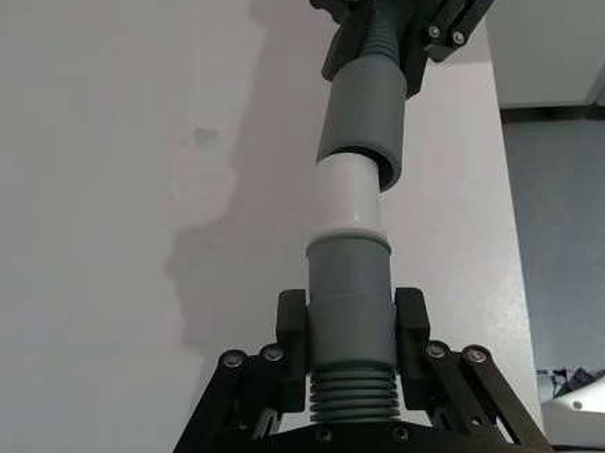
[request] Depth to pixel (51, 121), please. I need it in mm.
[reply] 377
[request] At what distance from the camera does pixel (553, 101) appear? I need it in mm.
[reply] 1139
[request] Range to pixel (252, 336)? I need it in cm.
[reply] 29
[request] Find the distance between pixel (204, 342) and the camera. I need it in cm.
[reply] 29
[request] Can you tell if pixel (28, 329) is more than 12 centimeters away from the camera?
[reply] Yes
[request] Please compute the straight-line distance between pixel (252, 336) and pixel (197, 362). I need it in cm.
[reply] 3
